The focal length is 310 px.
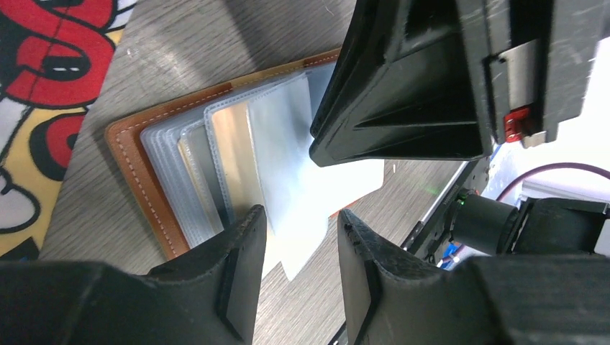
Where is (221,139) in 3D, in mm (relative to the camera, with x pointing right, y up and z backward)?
(-33, 14, -124)

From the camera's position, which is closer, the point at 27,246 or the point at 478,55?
the point at 478,55

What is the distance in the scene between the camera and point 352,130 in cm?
13.3

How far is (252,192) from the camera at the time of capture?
0.14m

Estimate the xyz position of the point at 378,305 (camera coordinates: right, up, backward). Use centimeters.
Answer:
(1.5, -2.7, -6.4)

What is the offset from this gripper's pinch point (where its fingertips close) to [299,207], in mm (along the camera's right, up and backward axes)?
(-1, -1, -26)

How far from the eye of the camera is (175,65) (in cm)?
12.6

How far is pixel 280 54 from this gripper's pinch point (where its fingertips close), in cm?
8.1

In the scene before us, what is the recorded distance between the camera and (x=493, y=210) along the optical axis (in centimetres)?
34.2

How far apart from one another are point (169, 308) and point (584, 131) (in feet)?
2.23

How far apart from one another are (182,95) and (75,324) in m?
0.12

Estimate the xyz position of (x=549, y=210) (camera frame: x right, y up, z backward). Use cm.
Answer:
(24.0, -3.5, -30.2)

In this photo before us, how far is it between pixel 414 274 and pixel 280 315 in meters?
0.17

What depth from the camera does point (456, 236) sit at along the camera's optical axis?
1.197ft

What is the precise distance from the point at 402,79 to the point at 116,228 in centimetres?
12.7

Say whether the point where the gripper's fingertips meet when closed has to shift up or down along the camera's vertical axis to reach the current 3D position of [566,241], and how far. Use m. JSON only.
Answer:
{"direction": "down", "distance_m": 0.043}

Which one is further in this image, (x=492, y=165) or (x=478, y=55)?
(x=492, y=165)

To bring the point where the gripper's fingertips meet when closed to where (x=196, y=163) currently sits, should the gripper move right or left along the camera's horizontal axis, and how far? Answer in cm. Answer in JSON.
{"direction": "left", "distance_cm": 4.0}

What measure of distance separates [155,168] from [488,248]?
34.8 cm

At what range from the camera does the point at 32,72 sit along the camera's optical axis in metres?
0.10

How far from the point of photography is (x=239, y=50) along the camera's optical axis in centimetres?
14.3

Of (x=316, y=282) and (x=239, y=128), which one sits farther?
(x=316, y=282)

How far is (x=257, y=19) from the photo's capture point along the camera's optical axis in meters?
0.14

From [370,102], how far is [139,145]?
0.297 feet

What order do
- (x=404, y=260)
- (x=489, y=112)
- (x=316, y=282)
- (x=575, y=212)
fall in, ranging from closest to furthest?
(x=404, y=260) → (x=489, y=112) → (x=316, y=282) → (x=575, y=212)

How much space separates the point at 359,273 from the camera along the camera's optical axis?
8.4 centimetres

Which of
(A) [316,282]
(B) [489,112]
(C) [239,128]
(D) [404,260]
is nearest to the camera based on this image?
(D) [404,260]
